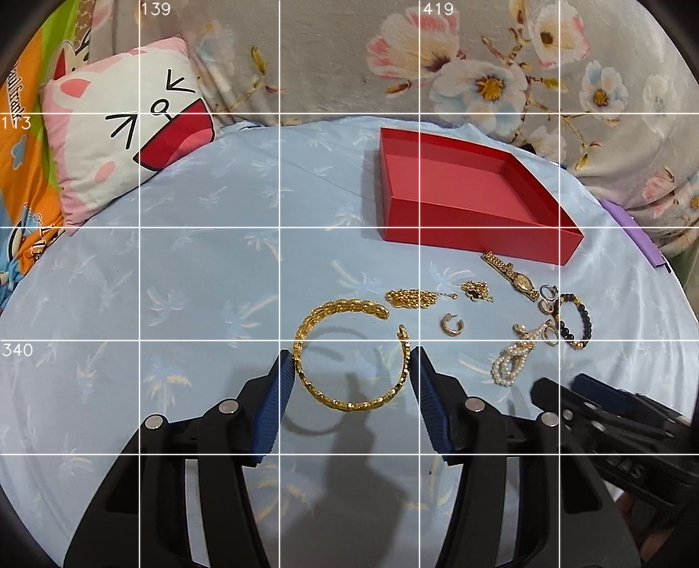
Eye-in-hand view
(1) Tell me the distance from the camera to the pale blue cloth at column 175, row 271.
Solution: ~0.212 m
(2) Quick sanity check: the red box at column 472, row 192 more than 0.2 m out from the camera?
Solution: yes
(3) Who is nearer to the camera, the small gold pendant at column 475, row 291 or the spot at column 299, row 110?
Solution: the small gold pendant at column 475, row 291
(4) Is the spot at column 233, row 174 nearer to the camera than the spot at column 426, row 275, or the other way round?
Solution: the spot at column 426, row 275
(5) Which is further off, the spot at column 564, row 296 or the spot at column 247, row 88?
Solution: the spot at column 247, row 88
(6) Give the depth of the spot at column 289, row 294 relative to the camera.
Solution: ~0.204 m
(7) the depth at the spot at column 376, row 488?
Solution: ~0.114 m
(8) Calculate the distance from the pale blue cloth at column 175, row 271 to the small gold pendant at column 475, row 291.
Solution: ~0.271 m
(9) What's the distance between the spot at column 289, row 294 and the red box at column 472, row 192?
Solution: ~0.301 m
